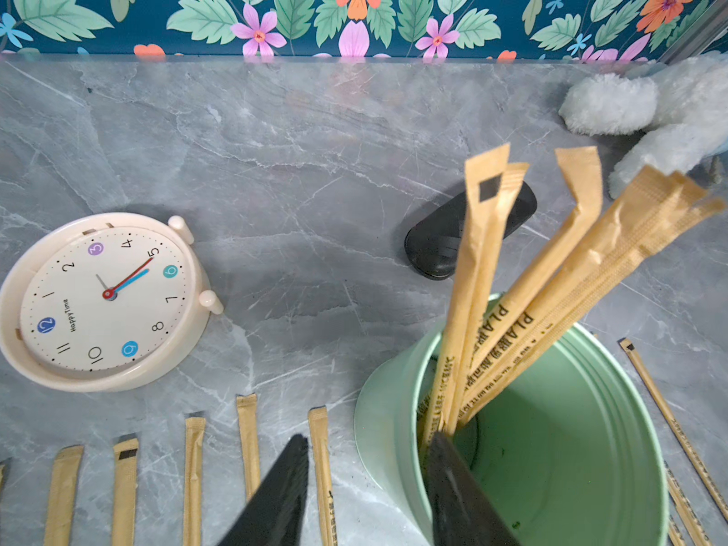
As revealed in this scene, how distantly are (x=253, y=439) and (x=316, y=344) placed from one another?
0.262 ft

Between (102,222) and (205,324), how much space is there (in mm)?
107

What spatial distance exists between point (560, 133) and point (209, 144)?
0.449m

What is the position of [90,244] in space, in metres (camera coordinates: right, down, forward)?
(-0.211, -0.021, 0.242)

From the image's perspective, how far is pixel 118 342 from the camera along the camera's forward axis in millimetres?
220

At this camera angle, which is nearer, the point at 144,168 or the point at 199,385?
the point at 199,385

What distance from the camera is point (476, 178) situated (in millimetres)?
83

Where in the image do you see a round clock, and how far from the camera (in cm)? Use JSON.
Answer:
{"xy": [103, 296], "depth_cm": 22.9}

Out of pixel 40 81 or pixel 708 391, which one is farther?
pixel 40 81

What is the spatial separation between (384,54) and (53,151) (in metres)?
0.395

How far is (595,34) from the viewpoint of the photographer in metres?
0.480

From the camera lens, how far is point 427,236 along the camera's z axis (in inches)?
11.07

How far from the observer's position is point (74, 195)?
0.285 metres

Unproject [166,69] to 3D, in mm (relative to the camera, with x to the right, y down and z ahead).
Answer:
(-224, -217, 356)

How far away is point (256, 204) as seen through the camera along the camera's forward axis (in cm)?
30.8

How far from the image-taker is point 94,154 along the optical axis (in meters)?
0.304

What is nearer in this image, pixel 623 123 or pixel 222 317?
pixel 222 317

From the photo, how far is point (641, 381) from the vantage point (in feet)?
0.978
